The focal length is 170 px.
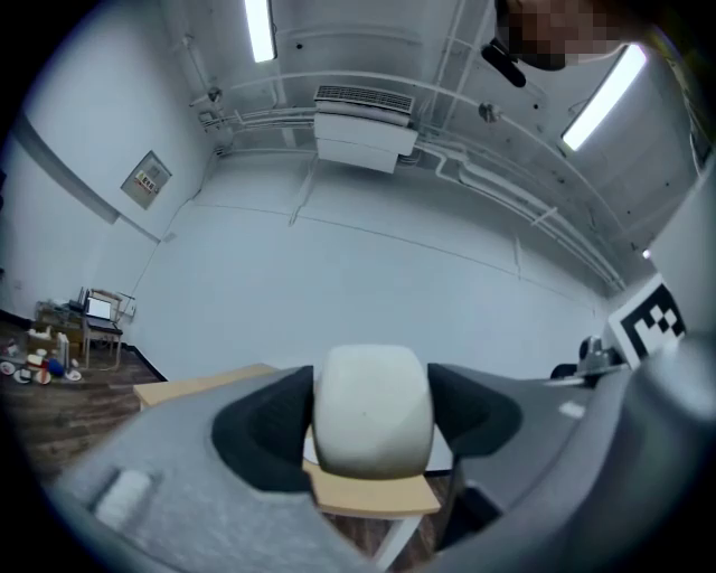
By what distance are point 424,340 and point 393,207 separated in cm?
130.1

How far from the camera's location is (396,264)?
1.430 meters

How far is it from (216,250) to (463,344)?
2.443m

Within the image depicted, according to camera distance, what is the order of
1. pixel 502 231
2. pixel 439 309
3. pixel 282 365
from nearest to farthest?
pixel 282 365
pixel 439 309
pixel 502 231

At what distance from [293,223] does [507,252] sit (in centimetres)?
235.7

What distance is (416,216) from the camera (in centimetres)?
160.9

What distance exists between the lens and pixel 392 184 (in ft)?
5.643

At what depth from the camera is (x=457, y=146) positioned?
117.2 centimetres

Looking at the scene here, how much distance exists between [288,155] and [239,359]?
2.306 meters

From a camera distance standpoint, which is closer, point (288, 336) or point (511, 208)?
point (288, 336)

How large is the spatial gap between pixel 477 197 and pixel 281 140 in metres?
2.588

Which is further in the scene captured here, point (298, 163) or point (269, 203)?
point (298, 163)

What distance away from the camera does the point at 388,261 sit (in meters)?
1.434

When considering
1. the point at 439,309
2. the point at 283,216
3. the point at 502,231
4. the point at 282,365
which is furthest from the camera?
the point at 502,231

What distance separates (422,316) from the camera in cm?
131.6

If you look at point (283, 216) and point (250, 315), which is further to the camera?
point (283, 216)

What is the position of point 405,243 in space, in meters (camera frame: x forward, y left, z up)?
(1.500, -0.403, 0.390)

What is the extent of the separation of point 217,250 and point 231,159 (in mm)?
1549

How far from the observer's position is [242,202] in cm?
151.5

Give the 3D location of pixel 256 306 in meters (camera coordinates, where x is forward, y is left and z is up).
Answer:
(1.238, 0.852, -0.165)

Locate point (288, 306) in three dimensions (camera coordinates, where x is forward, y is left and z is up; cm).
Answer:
(126.3, 58.0, -16.0)

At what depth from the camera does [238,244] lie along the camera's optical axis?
1.376m

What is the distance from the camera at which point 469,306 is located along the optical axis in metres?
1.372
